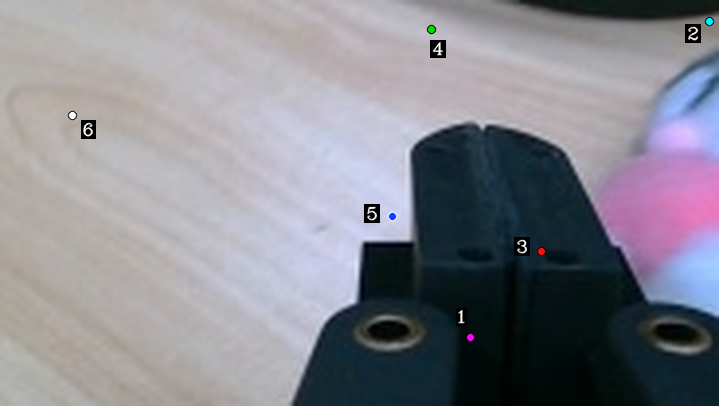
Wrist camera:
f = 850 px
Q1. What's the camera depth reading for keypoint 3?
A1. Roughly 7.8 cm from the viewpoint.

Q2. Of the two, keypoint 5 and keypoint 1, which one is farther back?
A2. Keypoint 5 is further away.

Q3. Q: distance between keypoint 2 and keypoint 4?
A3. It's about 7.1 cm.

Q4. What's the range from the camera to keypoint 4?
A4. 21.7 cm.

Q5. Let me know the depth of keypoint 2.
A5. That's 20.9 cm.

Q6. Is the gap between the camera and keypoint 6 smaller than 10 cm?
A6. no

